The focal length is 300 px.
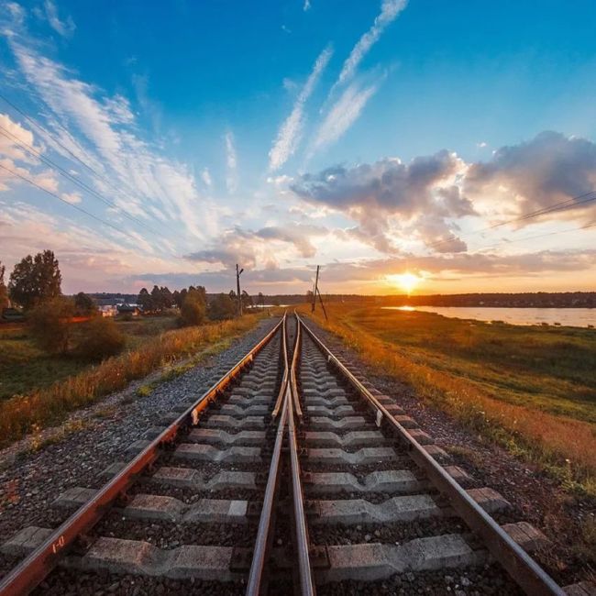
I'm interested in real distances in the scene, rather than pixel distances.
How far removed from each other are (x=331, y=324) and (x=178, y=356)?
1935 centimetres

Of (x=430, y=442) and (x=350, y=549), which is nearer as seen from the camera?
(x=350, y=549)

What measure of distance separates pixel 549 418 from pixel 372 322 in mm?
40913

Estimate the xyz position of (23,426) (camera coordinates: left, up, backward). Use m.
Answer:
(4.90, -2.30, -5.34)

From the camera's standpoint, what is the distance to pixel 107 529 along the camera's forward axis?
2643mm

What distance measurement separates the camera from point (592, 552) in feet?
8.20

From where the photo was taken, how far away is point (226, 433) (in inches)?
178

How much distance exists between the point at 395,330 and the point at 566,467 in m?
35.4

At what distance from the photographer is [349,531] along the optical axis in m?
2.68

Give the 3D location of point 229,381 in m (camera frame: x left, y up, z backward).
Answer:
(1.62, -1.99, -7.11)

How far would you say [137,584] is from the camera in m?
2.17

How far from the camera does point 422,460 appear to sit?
3.60 meters

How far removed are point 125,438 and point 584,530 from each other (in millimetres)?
5651

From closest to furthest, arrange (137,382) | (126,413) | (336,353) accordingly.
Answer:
(126,413)
(137,382)
(336,353)

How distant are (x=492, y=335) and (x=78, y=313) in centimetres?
4943

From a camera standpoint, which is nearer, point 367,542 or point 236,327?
point 367,542

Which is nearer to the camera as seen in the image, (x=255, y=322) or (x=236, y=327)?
(x=236, y=327)

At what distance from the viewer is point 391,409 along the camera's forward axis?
5.67 meters

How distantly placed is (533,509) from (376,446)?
175 cm

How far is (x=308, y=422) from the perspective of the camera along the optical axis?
16.2ft

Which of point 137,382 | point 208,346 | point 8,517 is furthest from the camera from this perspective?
point 208,346

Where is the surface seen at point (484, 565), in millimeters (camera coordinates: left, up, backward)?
(-1470, -2106, -2357)

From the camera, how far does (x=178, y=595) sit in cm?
210
